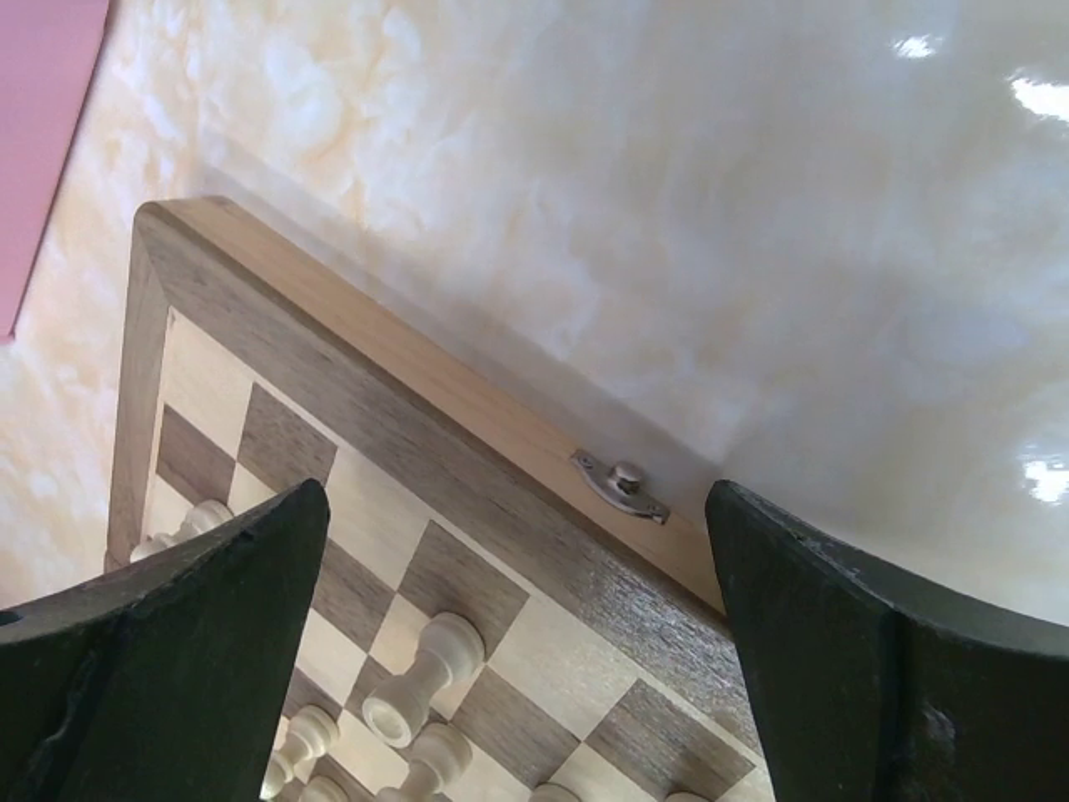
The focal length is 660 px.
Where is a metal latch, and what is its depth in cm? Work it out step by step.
Pixel: (618, 483)
Edge pixels: (576, 453), (669, 515)
Apparent size = √((669 - 576)² + (515 - 453)²) = 112 px
Real size ≈ 2.6 cm
Depth = focal length · real size / apparent size = 660 · 2.6 / 112 = 15.3 cm
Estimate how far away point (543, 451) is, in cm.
15.1
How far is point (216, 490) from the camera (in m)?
0.195
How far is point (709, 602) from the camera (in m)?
0.133
